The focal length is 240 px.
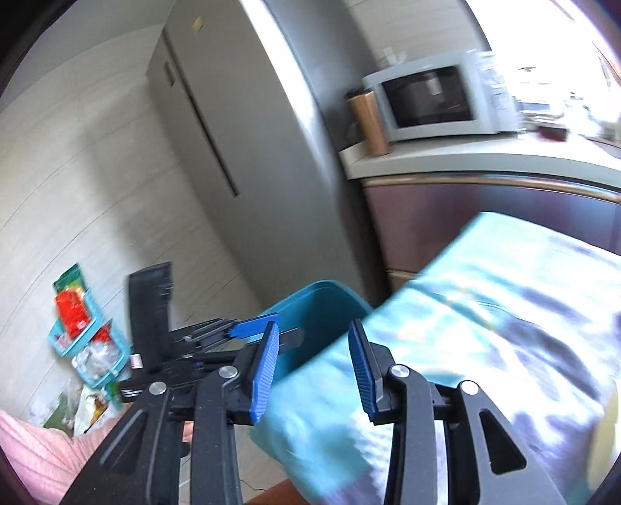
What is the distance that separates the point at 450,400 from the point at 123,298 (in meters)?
1.428

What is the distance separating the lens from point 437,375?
180mm

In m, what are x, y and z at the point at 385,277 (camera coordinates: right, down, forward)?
(0.271, 0.028, 0.849)

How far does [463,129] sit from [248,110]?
2.049ft

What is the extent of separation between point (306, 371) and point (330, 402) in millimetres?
50

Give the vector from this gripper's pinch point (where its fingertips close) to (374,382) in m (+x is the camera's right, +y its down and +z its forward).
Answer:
(0.020, 0.002, -0.057)

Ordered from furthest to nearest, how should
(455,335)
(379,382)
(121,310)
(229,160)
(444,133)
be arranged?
(121,310) > (229,160) > (444,133) > (455,335) > (379,382)

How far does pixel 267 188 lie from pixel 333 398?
71.9cm

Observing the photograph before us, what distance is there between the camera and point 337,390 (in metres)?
0.213

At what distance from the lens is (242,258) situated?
1.333 metres

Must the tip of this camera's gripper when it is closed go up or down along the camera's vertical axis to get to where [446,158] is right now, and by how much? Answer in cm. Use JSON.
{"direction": "up", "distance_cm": 28.7}

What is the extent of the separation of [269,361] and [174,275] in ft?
4.453

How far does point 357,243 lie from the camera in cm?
72.7

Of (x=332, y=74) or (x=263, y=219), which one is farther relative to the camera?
(x=263, y=219)

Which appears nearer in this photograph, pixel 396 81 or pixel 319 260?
pixel 396 81

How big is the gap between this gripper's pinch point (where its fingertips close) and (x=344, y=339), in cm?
14.6

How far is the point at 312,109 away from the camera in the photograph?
534 millimetres

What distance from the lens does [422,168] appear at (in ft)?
1.609

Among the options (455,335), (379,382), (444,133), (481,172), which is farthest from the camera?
(444,133)

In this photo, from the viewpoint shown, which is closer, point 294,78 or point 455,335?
point 455,335

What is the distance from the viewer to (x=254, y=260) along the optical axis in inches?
48.43

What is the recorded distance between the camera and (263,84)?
48.7 cm

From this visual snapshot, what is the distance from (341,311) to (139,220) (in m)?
1.191

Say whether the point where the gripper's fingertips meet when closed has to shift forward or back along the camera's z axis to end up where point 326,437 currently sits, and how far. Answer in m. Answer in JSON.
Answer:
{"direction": "forward", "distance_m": 0.046}

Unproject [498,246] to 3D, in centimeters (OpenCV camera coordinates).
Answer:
(26.6, -3.3, 26.3)

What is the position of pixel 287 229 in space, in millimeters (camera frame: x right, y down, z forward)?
(-89, -146, 854)

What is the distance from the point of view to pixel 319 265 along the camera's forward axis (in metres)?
0.875
